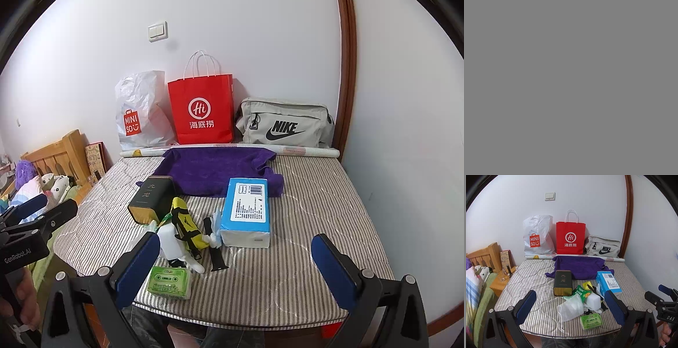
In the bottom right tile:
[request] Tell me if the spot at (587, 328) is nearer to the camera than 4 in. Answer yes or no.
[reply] No.
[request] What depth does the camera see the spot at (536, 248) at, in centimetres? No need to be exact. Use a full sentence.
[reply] The spot at (536, 248) lies at roughly 57 cm from the camera.
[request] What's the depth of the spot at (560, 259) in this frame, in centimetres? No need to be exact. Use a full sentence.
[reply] Seen from the camera, the spot at (560, 259) lies at a depth of 59 cm.
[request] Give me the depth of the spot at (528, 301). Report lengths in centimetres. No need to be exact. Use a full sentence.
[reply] Relative to the camera, the spot at (528, 301) sits at a depth of 8 cm.
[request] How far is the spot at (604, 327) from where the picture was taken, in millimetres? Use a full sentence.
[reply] The estimated depth of the spot at (604, 327) from the camera is 230 mm.
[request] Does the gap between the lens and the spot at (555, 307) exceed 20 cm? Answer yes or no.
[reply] Yes.
